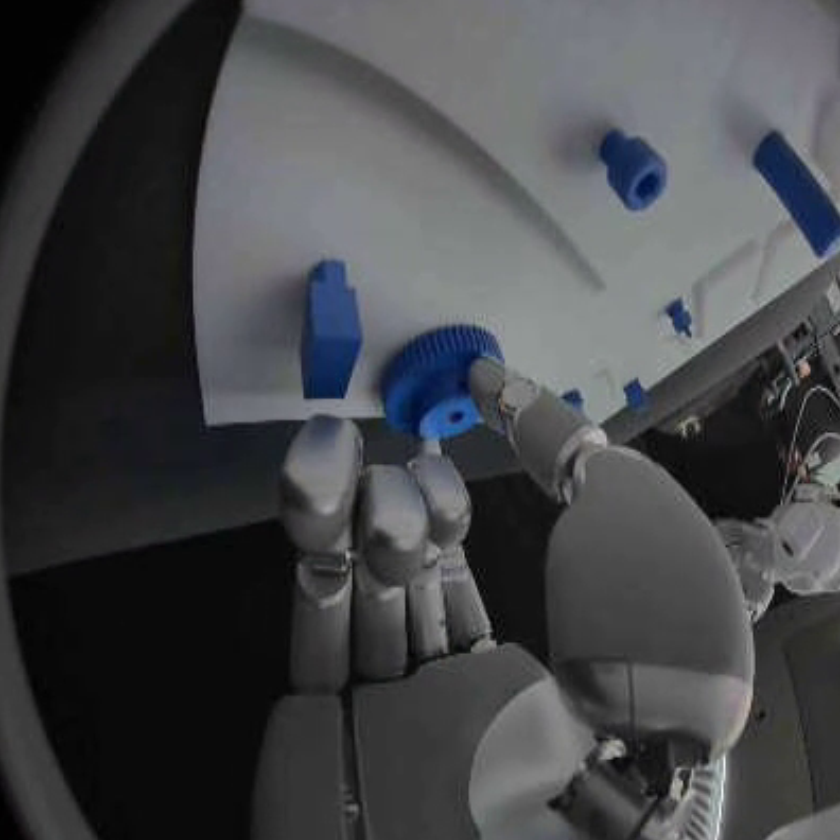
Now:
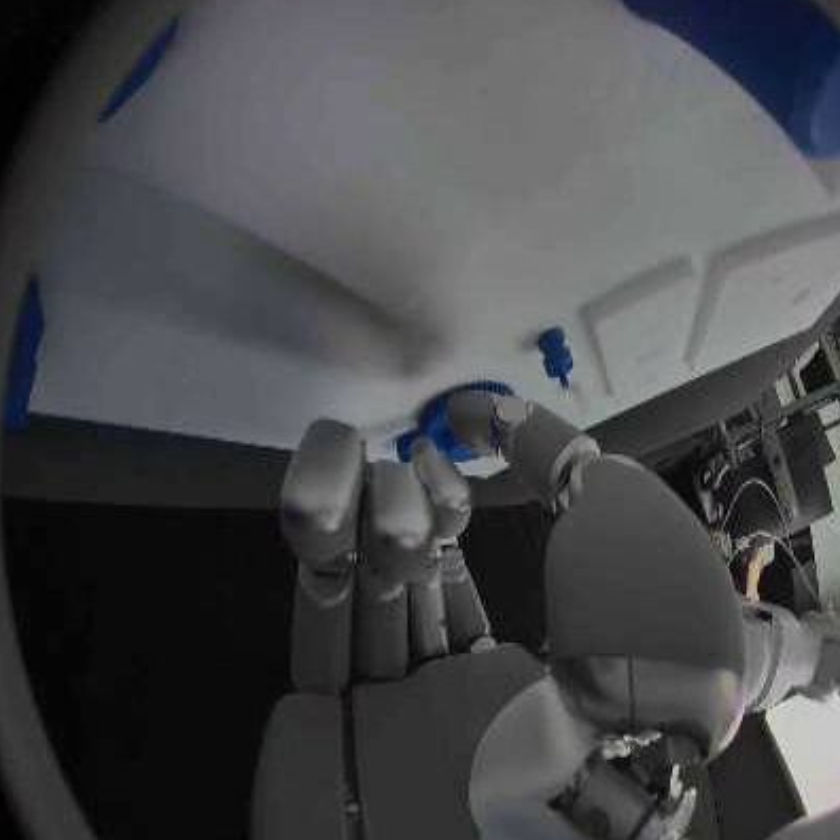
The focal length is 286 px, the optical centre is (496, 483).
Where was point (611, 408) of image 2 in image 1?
[697, 347]
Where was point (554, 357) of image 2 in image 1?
[681, 319]
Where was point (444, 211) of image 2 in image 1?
[648, 247]
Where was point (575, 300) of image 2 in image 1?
[692, 280]
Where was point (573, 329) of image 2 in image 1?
[687, 298]
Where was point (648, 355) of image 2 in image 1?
[728, 303]
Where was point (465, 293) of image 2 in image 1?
[640, 288]
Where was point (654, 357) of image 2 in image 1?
[732, 303]
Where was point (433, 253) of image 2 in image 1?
[634, 269]
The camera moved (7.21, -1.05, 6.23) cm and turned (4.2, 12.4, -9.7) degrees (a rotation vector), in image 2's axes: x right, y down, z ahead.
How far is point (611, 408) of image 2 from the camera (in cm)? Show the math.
Match in image 1: (697, 347)
Lens distortion: too large to triangulate
Estimated depth ≈ 25.1 cm
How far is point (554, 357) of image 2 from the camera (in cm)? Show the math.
Match in image 1: (681, 319)
Lens distortion: too large to triangulate
Estimated depth ≈ 12.4 cm
